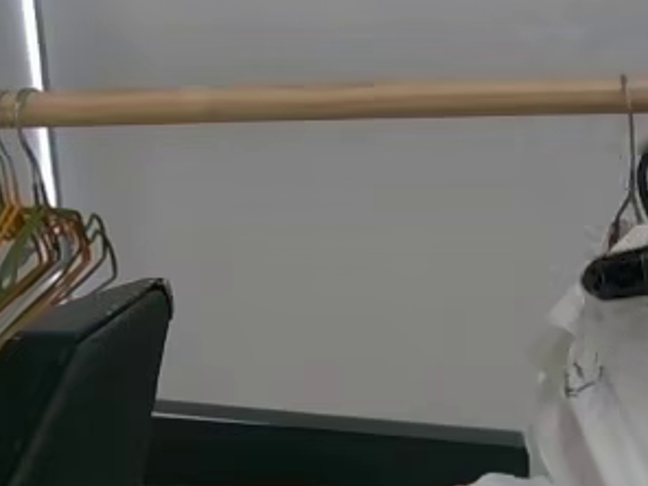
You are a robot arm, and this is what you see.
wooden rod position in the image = x=397, y=97
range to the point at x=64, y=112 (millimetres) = 682
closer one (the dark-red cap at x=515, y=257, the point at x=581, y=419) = No dark-red cap in this image.
